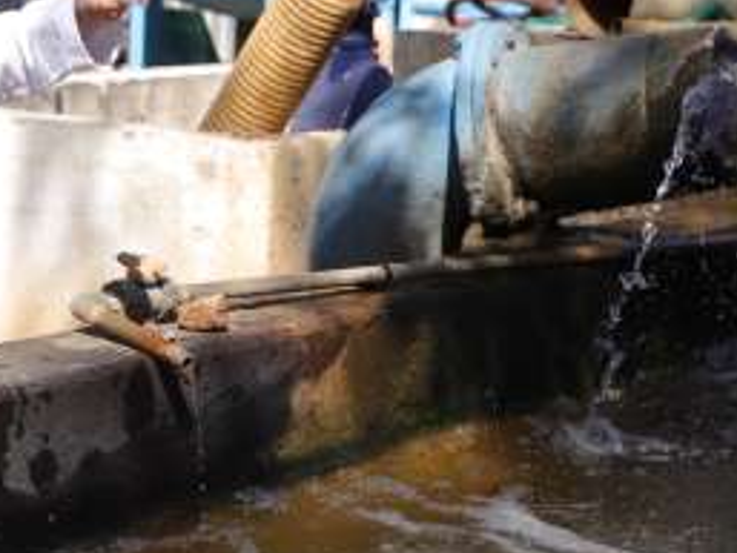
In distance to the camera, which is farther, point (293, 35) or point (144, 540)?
point (293, 35)

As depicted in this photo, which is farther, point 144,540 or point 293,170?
point 293,170

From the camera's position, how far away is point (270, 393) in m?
3.57

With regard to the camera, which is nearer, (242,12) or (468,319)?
(468,319)

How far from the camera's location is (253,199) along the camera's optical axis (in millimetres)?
4774

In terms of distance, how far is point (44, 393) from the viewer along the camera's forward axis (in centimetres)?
306

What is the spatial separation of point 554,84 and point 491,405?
0.71m

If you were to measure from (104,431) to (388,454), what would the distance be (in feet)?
2.80

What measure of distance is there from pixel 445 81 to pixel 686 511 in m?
1.09

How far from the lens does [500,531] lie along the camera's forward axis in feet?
11.8

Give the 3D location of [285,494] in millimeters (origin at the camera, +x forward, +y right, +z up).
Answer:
(3596, -156, -408)

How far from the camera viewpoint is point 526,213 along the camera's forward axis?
424 cm

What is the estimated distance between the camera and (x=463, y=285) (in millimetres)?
4084

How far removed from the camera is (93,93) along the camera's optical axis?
5972 mm

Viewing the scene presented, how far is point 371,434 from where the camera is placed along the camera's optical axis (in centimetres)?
386

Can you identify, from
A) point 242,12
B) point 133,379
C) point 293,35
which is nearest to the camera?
point 133,379

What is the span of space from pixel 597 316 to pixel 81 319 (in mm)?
1481

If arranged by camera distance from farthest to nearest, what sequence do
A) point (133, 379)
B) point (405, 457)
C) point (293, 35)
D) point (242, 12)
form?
point (242, 12) > point (293, 35) > point (405, 457) > point (133, 379)

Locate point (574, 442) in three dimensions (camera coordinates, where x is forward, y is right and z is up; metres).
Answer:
(4.19, 0.44, -0.36)

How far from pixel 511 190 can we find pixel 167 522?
125cm

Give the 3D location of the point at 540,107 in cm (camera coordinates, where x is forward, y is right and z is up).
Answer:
(404, 36, 35)

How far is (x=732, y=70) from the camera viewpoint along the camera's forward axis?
3.75 metres

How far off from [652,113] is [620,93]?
94 millimetres
